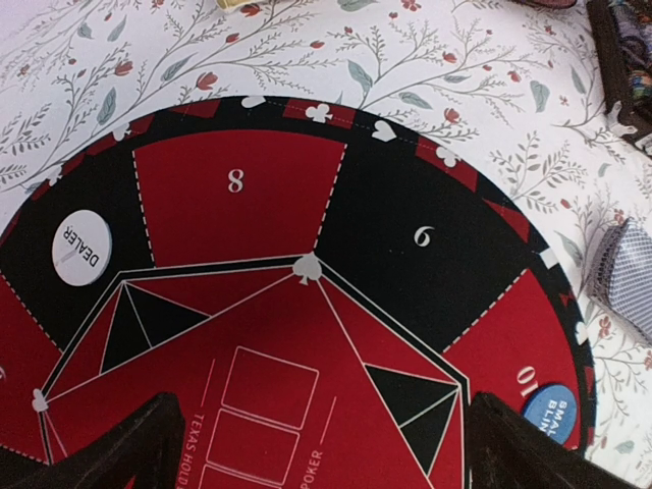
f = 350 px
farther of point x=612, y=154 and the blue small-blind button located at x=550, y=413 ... point x=612, y=154
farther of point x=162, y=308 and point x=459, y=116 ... point x=459, y=116
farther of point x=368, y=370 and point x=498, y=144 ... point x=498, y=144
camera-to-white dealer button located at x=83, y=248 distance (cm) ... 17.9
